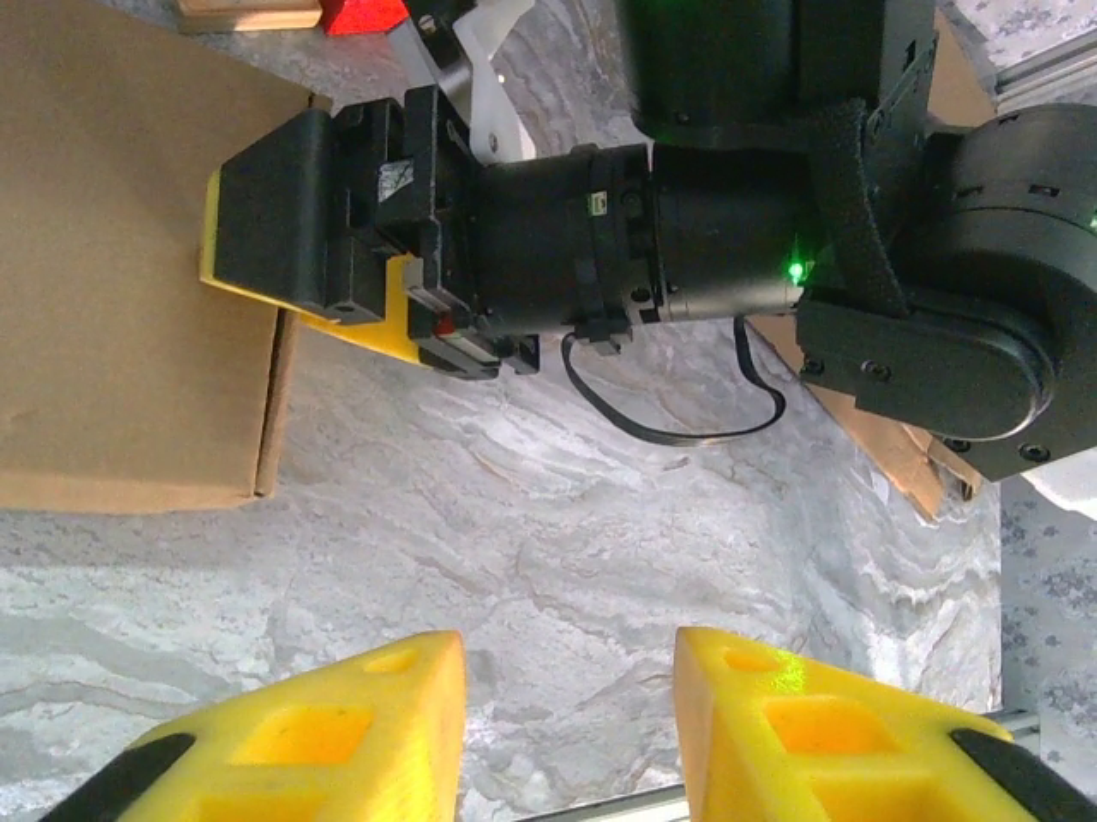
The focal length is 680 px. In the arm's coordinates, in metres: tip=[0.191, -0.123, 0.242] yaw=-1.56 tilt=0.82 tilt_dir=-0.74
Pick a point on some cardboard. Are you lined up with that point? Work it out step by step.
Cardboard: pixel (143, 377)
Going straight down, the gripper lands at: (241, 550)
Gap right in the image ≈ -0.042 m
Gap up in the image ≈ 0.061 m
Image right, in the arm's axes = (cos(yaw), sin(yaw)) = (cos(-1.56), sin(-1.56)) = (0.011, -1.000)
Image up, in the arm's axes = (-sin(yaw), cos(yaw)) = (1.000, 0.011)
Move = gap right × image right + gap up × image up = -0.042 × (0.011, -1.000) + 0.061 × (1.000, 0.011) = (0.061, 0.043) m
New position = tip + move = (0.191, -0.123) + (0.061, 0.043) = (0.252, -0.080) m
Length of the move = √(0.061² + 0.043²) = 0.075 m
Lined up (within 0.02 m)? 0.075 ≥ 0.02, so no
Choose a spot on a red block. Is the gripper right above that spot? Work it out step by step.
Red block: pixel (364, 24)
Going straight down, the gripper lands at: (241, 550)
Gap right in the image ≈ 0.040 m
Gap up in the image ≈ 0.247 m
Image right, in the arm's axes = (cos(yaw), sin(yaw)) = (cos(-1.56), sin(-1.56)) = (0.011, -1.000)
Image up, in the arm's axes = (-sin(yaw), cos(yaw)) = (1.000, 0.011)
Move = gap right × image right + gap up × image up = 0.040 × (0.011, -1.000) + 0.247 × (1.000, 0.011) = (0.247, -0.037) m
New position = tip + move = (0.191, -0.123) + (0.247, -0.037) = (0.438, -0.160) m
Length of the move = √(0.247² + (-0.037)²) = 0.250 m
Lined up (within 0.02 m)? 0.250 ≥ 0.02, so no
